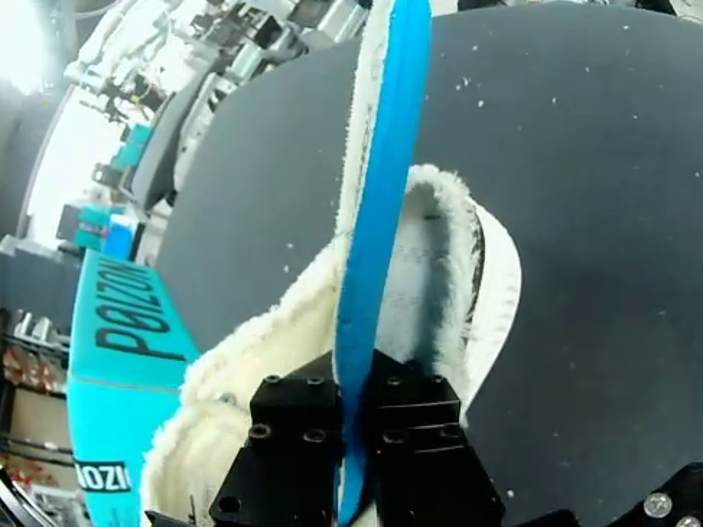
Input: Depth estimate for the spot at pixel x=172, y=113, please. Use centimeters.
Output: Maybe 122.9 cm.
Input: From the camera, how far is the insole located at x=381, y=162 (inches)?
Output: Maybe 2.5 in.
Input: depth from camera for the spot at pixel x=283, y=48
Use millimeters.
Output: 1768 mm or so.
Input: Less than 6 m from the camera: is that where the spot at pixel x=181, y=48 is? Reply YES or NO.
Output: YES
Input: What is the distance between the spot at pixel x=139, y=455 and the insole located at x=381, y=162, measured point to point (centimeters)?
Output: roughly 33.4 cm
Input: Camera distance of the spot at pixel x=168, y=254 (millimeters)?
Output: Looks like 487 mm.
